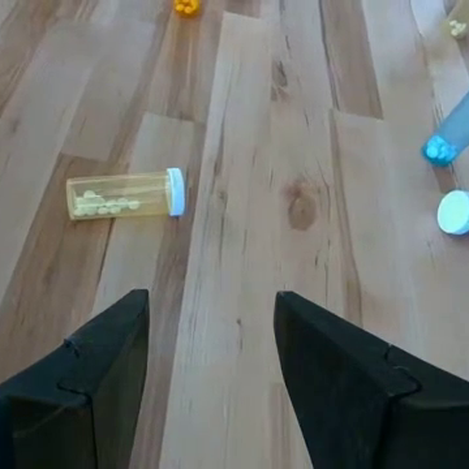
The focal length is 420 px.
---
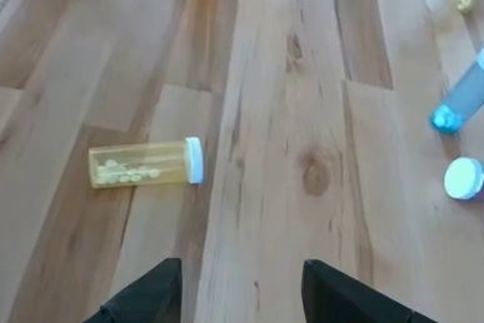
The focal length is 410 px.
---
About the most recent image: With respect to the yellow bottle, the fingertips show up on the right side of the frame.
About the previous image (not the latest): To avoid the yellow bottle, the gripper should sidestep right.
